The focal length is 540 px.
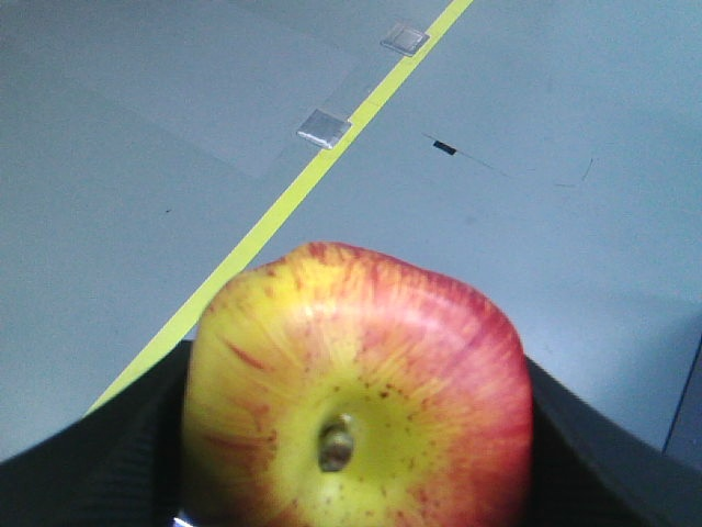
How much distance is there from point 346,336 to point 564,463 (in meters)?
0.039

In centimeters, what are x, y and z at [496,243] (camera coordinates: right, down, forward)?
(35.0, -0.3, 131.4)

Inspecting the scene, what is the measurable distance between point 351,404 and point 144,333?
3.980ft

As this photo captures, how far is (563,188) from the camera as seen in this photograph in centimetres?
140.3

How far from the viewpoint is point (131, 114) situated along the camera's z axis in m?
1.555

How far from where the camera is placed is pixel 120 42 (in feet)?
5.639

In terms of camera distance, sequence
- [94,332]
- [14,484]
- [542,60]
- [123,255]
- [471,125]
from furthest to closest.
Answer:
[542,60] > [471,125] > [123,255] > [94,332] > [14,484]

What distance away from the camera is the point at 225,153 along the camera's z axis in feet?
4.841

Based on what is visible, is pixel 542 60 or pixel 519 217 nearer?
pixel 519 217

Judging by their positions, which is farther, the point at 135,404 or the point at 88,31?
the point at 88,31

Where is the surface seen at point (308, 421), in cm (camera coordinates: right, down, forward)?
(-0.7, 3.0, 9.3)

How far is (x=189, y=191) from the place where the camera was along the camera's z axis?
4.620 ft

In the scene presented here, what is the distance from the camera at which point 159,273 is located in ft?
4.207

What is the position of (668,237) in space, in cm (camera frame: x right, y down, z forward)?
(76.4, -1.6, 131.9)

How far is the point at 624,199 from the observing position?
4.535 feet

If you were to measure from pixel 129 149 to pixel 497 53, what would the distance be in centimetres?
112.4

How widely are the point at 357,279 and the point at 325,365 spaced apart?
17 mm

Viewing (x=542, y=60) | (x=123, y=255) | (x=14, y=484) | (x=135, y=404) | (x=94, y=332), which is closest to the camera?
(x=14, y=484)

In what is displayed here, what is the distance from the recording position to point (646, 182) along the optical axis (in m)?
1.409

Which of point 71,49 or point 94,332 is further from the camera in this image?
point 71,49

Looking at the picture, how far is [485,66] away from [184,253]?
1043 millimetres

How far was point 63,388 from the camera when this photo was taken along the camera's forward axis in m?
1.142

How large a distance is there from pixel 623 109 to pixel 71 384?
157.4cm
